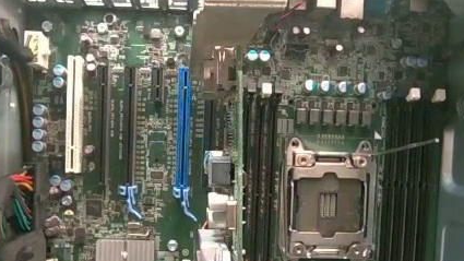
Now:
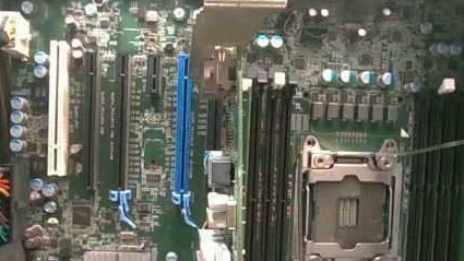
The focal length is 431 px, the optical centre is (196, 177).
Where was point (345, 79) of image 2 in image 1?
[325, 88]
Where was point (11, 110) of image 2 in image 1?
[33, 116]
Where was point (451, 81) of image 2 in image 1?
[417, 90]
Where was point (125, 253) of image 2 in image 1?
[132, 241]
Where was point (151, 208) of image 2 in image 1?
[154, 201]
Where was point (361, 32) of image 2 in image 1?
[339, 47]
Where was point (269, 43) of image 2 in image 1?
[258, 56]
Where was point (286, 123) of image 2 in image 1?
[273, 127]
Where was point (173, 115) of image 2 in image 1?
[174, 120]
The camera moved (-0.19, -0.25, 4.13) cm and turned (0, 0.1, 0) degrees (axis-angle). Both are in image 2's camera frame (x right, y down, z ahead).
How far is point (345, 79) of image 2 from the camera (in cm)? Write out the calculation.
In image 1: (325, 88)
Lens distortion: small
With the camera's turn undone = (325, 88) rotated by (0, -0.1, 0) degrees = (324, 88)
Disparity in x = 324 - 345 = -21 px
Pixels from centre = 324 - 196 = 128 px
Depth = (focal length × move right - pixels from centre × move ahead) / disparity = (431 × (-0.19) - 128 × 4.13) / (-21) = (-81.89 - 528.64) / (-21) = -610.53 / (-21) = 29.1 cm
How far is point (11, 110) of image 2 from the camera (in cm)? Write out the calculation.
In image 1: (33, 116)
Lens distortion: small
With the camera's turn undone = (33, 116) rotated by (0, -0.1, 0) degrees = (32, 116)
Disparity in x = 32 - 11 = 21 px
Pixels from centre = 32 - 196 = -164 px
Depth = (focal length × move right - pixels from centre × move ahead) / disparity = (431 × (-0.19) - (-164) × 4.13) / 21 = (-81.89 - (-677.32)) / 21 = 595.43 / 21 = 28.4 cm
